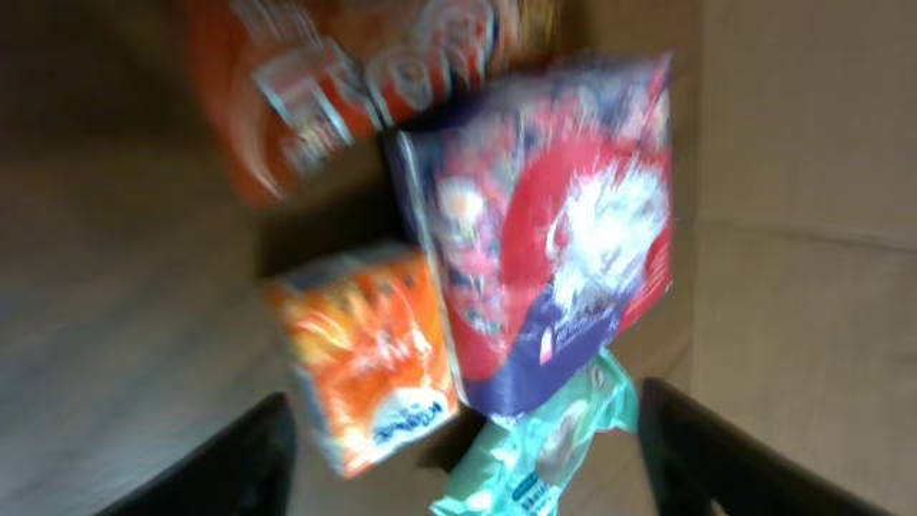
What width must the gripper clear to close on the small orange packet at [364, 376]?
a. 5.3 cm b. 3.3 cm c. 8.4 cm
a
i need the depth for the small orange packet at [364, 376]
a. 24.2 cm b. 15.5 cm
b
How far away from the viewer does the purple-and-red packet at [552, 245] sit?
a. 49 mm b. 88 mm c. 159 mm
c
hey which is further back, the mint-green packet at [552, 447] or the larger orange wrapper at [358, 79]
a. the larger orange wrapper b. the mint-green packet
b
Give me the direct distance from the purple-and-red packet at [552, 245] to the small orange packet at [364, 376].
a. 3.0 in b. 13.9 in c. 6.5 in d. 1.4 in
a
